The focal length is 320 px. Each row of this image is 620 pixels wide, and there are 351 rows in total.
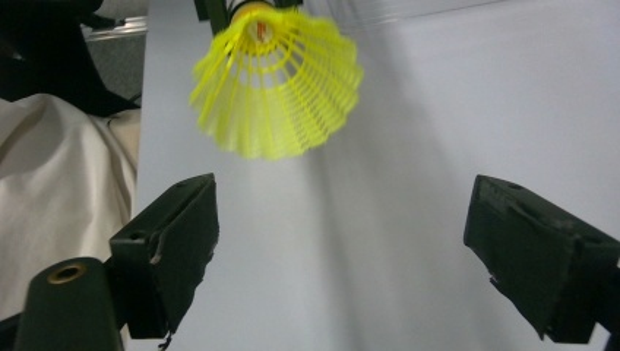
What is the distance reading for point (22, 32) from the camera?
1.043ft

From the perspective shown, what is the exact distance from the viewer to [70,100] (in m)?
0.366

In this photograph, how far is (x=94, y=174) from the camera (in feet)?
0.916

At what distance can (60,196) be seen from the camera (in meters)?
0.251

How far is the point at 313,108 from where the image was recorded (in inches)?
5.63

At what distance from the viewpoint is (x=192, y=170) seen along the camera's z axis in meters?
0.248

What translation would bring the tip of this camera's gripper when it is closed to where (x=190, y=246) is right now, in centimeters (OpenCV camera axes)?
(-3.8, 1.1, -3.5)

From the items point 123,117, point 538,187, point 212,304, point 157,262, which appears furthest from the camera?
point 123,117

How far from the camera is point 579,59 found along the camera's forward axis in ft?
0.903

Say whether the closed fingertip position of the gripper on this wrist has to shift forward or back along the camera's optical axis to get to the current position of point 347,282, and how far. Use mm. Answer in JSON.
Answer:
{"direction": "forward", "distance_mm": 94}

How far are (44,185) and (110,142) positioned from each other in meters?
0.080

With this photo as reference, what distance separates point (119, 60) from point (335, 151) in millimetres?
1201

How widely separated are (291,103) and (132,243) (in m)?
0.100

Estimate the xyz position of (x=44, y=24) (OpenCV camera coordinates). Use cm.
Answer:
(-27.3, -15.6, 32.6)

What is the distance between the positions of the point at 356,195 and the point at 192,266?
0.166 m

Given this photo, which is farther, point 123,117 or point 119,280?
point 123,117

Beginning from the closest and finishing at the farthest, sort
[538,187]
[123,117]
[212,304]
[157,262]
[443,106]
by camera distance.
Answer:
[157,262] → [212,304] → [538,187] → [443,106] → [123,117]

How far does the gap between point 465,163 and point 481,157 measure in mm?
14

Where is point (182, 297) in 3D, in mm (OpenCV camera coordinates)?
(-29, 28, 73)

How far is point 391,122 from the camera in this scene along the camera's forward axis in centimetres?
25.7

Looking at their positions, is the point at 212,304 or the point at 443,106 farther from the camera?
the point at 443,106

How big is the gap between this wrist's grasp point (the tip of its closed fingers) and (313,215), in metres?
0.117

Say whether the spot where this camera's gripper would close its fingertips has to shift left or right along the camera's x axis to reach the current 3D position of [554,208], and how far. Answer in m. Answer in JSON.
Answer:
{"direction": "right", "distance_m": 0.047}

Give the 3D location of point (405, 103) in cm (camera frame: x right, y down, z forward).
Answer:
(8.0, -6.0, 26.4)

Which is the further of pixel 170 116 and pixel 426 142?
pixel 170 116

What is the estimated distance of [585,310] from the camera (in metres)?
0.064

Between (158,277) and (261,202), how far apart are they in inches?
6.67
